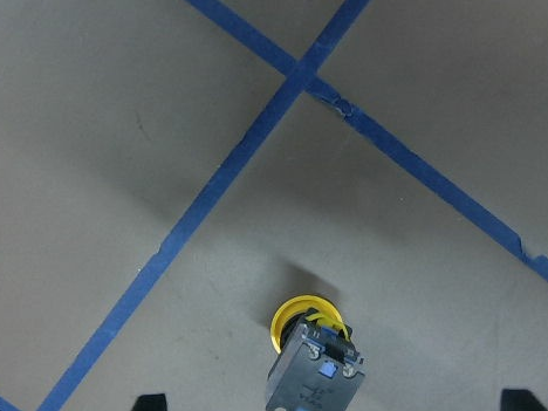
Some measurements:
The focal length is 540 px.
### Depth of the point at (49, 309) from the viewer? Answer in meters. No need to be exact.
approx. 0.29 m

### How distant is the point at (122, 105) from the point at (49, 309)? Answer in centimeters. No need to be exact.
approx. 12 cm

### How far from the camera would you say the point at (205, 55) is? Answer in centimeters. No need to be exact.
approx. 28 cm

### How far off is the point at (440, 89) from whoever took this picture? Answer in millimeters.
approx. 279 mm

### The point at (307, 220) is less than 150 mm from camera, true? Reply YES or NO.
NO

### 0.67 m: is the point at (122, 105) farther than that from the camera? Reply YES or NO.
NO

